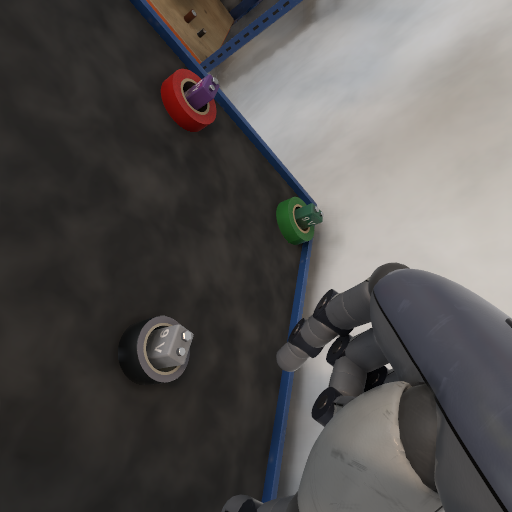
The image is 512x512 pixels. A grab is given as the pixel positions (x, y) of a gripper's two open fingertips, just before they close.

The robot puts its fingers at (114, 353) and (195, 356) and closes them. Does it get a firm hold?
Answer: Yes

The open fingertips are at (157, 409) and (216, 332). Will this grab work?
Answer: No

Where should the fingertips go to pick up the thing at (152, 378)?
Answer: [[149, 303], [163, 399]]

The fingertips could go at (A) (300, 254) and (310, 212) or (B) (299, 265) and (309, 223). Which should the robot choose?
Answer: A

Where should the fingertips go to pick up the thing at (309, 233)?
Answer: [[294, 192], [302, 246]]

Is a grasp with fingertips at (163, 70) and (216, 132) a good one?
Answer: Yes

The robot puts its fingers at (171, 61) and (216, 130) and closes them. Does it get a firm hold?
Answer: Yes

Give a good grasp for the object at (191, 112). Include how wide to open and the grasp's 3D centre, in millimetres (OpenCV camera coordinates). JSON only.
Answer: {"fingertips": [[169, 61], [216, 131]], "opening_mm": 83, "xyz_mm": [-66, -168, 432]}

